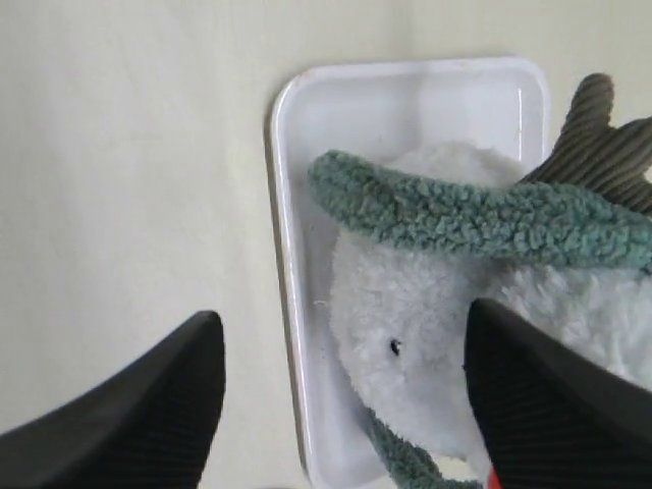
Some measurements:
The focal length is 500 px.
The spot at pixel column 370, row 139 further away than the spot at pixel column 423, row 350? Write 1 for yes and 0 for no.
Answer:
1
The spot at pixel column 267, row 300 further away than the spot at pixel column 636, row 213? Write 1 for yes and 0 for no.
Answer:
1
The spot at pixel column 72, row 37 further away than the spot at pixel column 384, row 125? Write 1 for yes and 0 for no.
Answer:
0
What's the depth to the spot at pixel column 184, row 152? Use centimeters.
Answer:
24.9 cm.
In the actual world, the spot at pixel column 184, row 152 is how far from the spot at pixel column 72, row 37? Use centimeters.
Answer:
6.7 cm.
